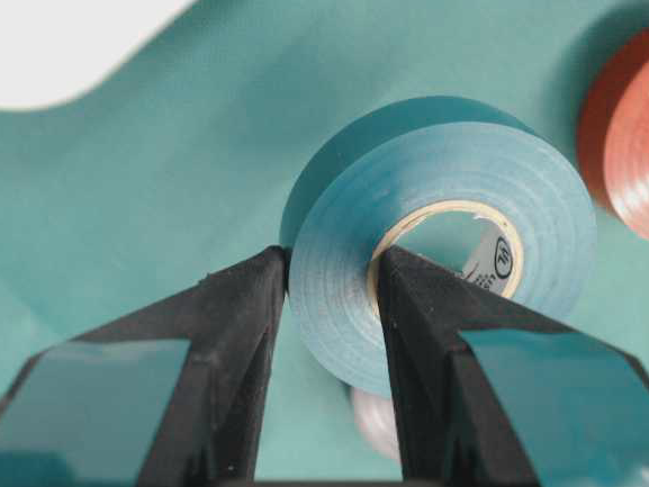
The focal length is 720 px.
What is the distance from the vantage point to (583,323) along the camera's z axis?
279 millimetres

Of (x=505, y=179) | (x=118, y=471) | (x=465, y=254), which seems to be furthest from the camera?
(x=465, y=254)

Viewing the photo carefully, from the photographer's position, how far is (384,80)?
0.221 metres

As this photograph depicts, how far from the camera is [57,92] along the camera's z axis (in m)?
0.163

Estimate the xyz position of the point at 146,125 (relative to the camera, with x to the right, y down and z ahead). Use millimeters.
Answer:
(-52, -35, 209)

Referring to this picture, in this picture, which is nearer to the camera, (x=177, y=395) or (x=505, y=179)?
(x=177, y=395)

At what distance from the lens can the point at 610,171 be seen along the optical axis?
0.767 ft

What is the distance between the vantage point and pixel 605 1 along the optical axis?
0.228 meters

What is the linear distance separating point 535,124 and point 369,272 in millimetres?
115

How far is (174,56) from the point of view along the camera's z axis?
0.666 ft

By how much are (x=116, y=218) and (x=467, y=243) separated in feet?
0.390

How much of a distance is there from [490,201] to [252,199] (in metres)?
0.096

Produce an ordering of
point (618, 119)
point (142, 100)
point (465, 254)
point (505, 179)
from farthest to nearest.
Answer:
point (465, 254)
point (618, 119)
point (142, 100)
point (505, 179)

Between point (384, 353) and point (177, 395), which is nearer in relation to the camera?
point (177, 395)

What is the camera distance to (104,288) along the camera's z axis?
227 mm

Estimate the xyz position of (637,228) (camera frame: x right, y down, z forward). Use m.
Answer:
(0.106, -0.005, 0.245)

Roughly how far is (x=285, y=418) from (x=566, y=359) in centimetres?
19.7

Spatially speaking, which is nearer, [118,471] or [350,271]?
[118,471]

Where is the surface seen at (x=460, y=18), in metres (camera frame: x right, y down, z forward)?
(0.042, -0.069, 0.219)

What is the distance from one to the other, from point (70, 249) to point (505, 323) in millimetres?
161

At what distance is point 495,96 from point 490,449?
0.181 metres

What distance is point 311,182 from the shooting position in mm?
151

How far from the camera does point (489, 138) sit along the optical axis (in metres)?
0.142
